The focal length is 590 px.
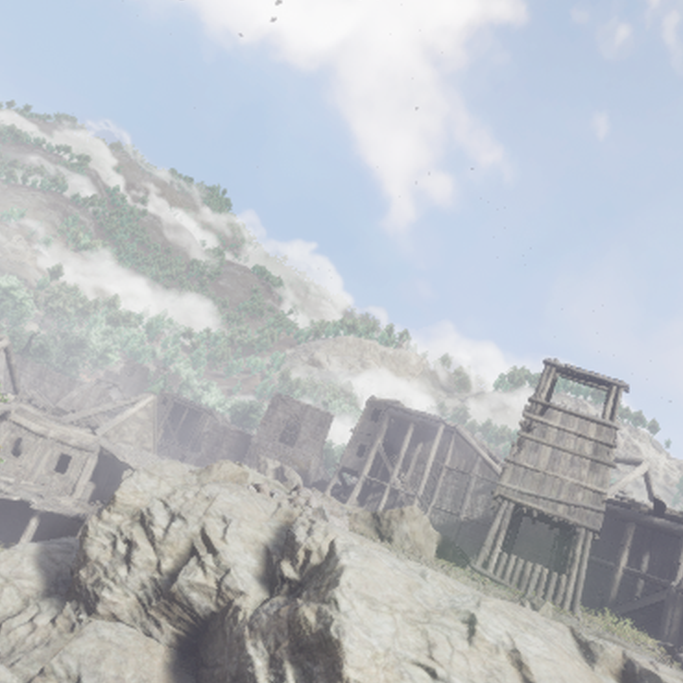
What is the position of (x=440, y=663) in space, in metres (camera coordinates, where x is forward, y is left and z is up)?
(12.01, -2.08, -6.61)

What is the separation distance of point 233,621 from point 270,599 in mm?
896

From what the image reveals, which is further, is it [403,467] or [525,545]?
[403,467]

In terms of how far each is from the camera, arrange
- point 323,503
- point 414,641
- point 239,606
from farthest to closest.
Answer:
point 323,503
point 239,606
point 414,641

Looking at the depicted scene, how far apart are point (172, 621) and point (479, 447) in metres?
29.9

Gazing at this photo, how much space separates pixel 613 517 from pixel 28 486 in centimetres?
2725

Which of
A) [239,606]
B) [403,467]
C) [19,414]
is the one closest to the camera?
[239,606]

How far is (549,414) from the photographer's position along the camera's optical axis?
839 inches

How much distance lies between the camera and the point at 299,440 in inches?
2227

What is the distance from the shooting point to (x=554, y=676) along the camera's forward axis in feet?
40.0

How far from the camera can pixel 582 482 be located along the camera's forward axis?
19.9m

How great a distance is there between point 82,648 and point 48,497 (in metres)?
15.6

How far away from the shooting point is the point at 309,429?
56759 millimetres

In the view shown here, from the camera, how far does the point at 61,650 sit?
14469 mm

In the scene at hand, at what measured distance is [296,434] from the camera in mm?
62473

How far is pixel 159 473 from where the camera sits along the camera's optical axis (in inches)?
711

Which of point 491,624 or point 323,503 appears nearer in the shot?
point 491,624

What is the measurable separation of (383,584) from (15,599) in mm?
10205

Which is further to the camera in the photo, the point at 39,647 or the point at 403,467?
the point at 403,467

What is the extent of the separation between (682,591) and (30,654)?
70.3 ft

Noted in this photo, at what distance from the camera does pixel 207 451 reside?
2315 inches

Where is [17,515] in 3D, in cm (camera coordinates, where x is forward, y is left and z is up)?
(3042, 1493, -833)

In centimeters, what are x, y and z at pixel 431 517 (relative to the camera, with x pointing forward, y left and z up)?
(3888, -615, -1185)
